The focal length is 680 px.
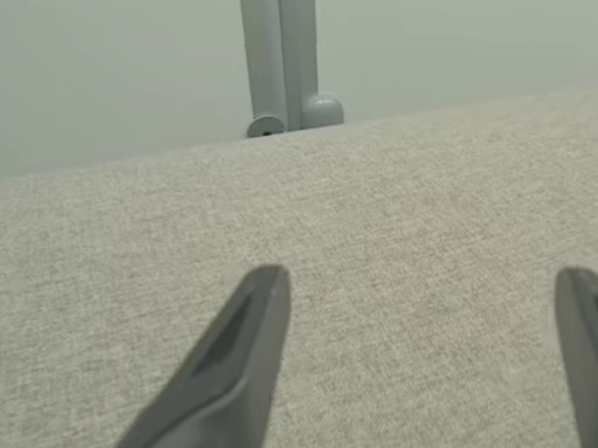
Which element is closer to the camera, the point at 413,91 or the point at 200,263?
the point at 200,263

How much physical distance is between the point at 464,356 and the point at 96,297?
107mm

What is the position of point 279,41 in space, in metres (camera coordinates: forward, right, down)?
(0.611, -0.015, -0.161)

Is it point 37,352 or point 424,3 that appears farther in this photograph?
point 424,3

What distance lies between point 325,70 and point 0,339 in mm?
493

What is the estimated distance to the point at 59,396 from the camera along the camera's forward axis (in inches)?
6.76

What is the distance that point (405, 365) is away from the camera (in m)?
0.17

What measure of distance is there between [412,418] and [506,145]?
0.549 feet

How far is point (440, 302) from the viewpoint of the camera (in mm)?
192

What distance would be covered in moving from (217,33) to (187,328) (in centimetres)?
43.5

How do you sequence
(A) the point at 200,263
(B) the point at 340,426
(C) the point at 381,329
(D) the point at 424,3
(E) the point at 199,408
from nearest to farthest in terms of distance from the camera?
(E) the point at 199,408 → (B) the point at 340,426 → (C) the point at 381,329 → (A) the point at 200,263 → (D) the point at 424,3

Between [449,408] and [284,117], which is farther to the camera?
[284,117]

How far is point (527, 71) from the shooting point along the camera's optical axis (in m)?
0.70

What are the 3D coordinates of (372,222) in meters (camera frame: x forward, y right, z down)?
(0.233, 0.026, 0.000)

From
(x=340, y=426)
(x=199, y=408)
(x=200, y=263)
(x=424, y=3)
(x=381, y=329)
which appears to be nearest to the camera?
(x=199, y=408)

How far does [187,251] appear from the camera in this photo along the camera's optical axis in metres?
0.23

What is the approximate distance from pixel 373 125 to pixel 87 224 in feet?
0.46

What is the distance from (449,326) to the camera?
0.597ft

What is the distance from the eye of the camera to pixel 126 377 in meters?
0.17

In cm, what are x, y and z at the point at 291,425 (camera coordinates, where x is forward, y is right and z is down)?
(15.8, -0.1, 4.8)

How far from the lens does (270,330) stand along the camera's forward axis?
0.09 meters

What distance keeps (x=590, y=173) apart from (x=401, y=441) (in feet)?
0.52

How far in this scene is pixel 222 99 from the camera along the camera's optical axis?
612mm
